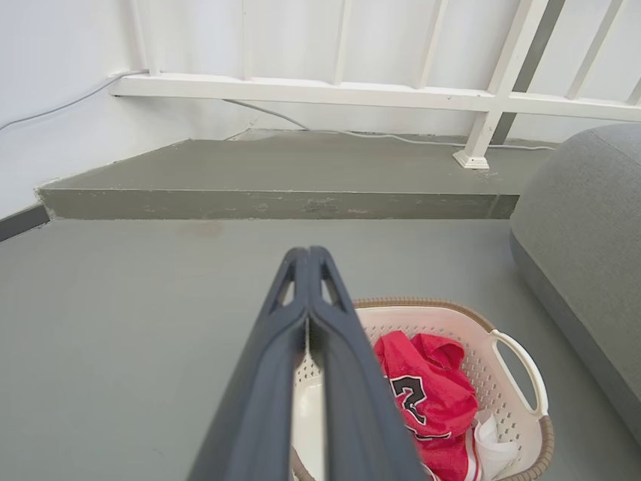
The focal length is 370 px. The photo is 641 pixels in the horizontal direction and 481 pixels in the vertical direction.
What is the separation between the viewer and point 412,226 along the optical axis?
2.829ft

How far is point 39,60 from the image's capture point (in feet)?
1.899

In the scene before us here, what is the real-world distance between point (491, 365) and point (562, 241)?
0.254 metres

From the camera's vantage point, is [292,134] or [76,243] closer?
[76,243]

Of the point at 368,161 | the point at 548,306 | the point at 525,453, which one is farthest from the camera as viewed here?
the point at 368,161

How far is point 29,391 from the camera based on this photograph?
1.537 ft

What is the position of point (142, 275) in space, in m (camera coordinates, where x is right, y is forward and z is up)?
(-0.331, 0.652, -0.064)

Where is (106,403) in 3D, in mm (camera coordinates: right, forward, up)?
(-294, 474, -225)

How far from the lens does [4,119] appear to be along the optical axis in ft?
1.898

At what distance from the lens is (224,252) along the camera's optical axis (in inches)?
28.49

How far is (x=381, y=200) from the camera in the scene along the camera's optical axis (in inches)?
32.87

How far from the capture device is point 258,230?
785 mm

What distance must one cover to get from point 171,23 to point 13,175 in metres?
0.446

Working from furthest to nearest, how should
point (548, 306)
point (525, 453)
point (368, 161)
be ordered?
point (368, 161), point (548, 306), point (525, 453)

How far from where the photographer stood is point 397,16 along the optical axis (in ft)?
3.047

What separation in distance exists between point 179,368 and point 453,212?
2.260 feet

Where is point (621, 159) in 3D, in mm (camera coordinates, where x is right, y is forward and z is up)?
(425, 526, 114)

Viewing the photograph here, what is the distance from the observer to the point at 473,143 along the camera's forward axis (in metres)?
0.949

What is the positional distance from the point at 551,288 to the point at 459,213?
1.025 ft

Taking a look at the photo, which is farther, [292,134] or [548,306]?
[292,134]

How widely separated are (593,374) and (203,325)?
0.610 meters

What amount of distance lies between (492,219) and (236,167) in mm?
635

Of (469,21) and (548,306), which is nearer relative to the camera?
(548,306)
